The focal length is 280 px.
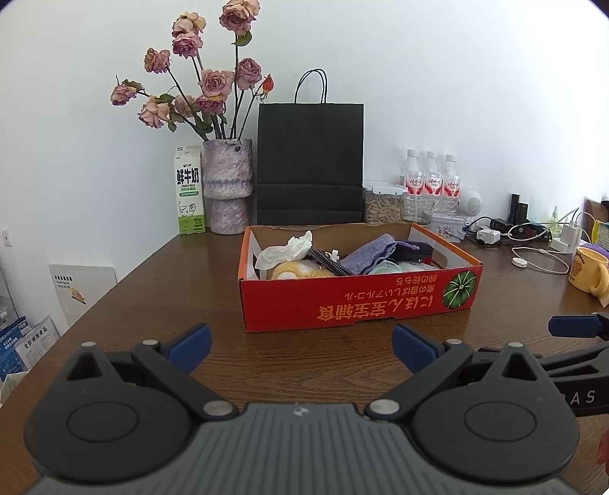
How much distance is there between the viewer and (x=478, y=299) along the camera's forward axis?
1.277ft

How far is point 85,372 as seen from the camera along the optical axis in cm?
6.7

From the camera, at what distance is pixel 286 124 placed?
62.0 centimetres

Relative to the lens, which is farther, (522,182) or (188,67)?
(522,182)

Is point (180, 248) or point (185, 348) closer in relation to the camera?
point (185, 348)

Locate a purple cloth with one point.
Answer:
(371,251)

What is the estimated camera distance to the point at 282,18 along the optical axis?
59.5 cm

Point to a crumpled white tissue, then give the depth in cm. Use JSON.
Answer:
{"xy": [286, 249], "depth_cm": 38.7}

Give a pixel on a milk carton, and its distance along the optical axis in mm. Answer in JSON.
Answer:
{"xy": [189, 190], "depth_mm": 681}

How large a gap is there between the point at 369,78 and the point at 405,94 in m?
0.113

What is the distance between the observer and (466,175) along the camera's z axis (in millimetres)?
745

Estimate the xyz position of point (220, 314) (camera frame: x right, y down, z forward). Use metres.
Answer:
(-0.110, 0.079, 0.364)

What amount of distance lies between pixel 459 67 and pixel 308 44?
0.458 metres

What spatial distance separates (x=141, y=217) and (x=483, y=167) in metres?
1.099

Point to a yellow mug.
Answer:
(590, 274)

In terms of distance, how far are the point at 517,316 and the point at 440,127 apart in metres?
0.595

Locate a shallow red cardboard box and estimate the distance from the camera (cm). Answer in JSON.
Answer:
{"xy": [358, 301], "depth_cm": 32.6}

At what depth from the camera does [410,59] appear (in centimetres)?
63.1

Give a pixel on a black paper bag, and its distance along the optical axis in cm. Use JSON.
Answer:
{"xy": [310, 163], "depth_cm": 64.6}

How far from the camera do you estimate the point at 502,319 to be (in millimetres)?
332

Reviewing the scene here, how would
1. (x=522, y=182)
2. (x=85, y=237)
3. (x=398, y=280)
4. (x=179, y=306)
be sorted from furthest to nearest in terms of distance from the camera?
(x=85, y=237) > (x=522, y=182) > (x=179, y=306) > (x=398, y=280)

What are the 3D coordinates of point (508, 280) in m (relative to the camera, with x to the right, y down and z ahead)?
(0.402, 0.051, 0.448)

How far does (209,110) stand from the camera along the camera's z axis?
1.754ft
